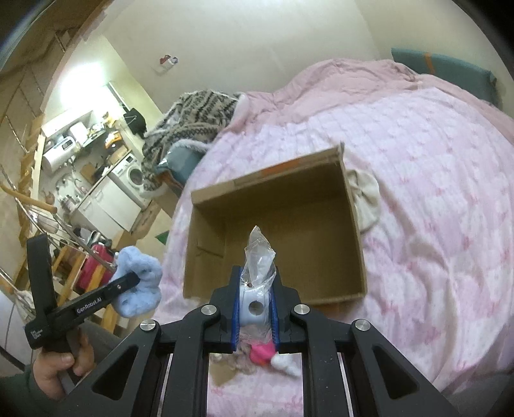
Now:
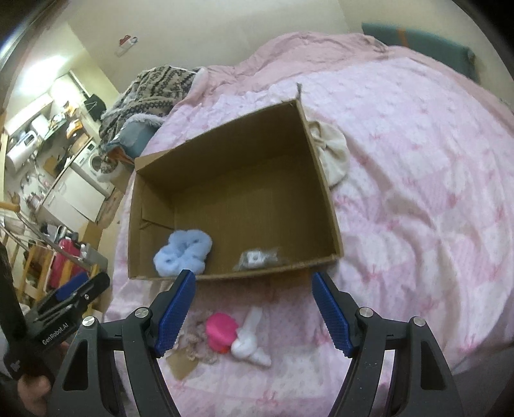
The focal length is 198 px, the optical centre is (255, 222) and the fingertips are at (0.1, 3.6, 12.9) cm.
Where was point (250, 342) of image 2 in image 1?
[287, 356]
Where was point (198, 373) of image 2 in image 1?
[236, 381]
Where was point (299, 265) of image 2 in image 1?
[331, 300]
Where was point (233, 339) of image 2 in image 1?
[273, 354]
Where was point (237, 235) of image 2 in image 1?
[280, 270]
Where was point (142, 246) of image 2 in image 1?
[196, 271]
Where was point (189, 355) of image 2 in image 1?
[230, 366]
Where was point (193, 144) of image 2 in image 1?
[247, 188]
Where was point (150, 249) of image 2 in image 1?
[202, 274]
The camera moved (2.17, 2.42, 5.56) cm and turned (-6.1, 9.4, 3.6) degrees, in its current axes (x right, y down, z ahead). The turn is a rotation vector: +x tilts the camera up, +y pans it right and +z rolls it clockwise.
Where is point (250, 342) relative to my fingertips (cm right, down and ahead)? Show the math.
In image 1: (287, 356)
Lens distortion: too large to triangulate
Estimated depth ≈ 18.2 cm
Right of the camera ≈ -0.5 cm
Down from the camera ≈ 12.7 cm
From the fingertips = (right, down, depth) - fingertips = (-0.5, 12.7, 18.2) - (0.1, 3.6, 12.9) = (-0.6, 9.1, 5.3) cm
Between the fingers? no
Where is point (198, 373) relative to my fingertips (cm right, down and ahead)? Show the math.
In image 1: (236, 381)
Lens distortion: too large to triangulate
Estimated depth ≈ 20.1 cm
Right of the camera ≈ -7.7 cm
Down from the camera ≈ 20.4 cm
From the fingertips = (right, down, depth) - fingertips = (-7.7, 20.4, 20.1) - (0.1, 3.6, 12.9) = (-7.8, 16.8, 7.2) cm
Between the fingers? no
